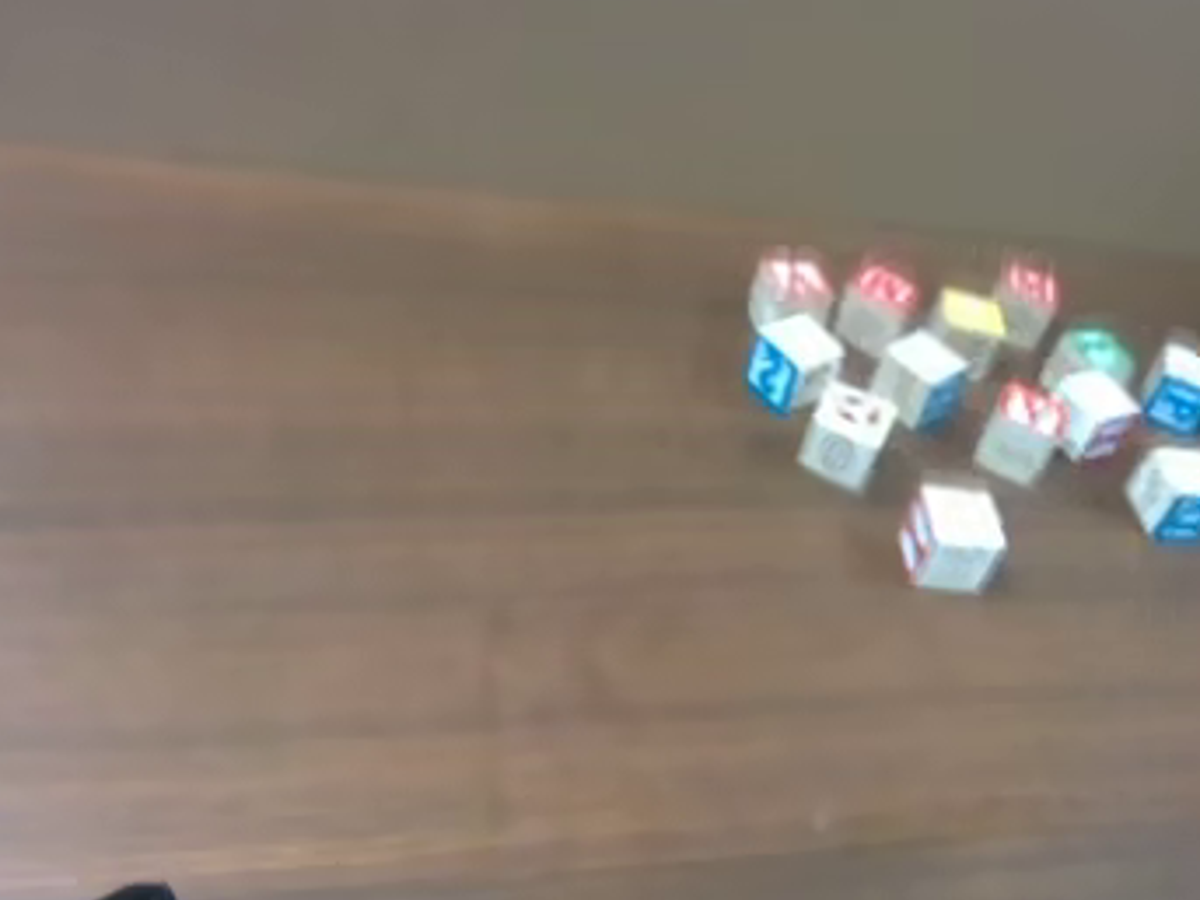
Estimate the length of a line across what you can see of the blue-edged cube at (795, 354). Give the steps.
True size ~ 4.3 cm
Endpoints: (758, 393), (824, 326)
Size in the image = sqrt((824 - 758)**2 + (393 - 326)**2) = 94 px
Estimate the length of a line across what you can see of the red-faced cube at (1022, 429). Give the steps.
True size ~ 4.0 cm
Endpoints: (1001, 473), (1040, 395)
Size in the image = sqrt((1040 - 1001)**2 + (473 - 395)**2) = 87 px
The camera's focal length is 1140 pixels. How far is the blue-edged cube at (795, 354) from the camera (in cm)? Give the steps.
Depth = focal length * true size / size in the image = 1140 * 4.3 / 94 = 52.1 cm
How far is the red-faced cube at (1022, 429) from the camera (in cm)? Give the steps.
Depth = focal length * true size / size in the image = 1140 * 4.0 / 87 = 52.4 cm
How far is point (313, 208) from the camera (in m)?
0.540
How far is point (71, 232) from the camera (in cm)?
48.5
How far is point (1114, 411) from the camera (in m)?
0.537
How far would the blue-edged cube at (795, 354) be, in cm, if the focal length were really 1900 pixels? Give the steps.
Depth = focal length * true size / size in the image = 1900 * 4.3 / 94 = 86.9 cm
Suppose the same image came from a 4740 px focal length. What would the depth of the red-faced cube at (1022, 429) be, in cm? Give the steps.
Depth = focal length * true size / size in the image = 4740 * 4.0 / 87 = 217.9 cm
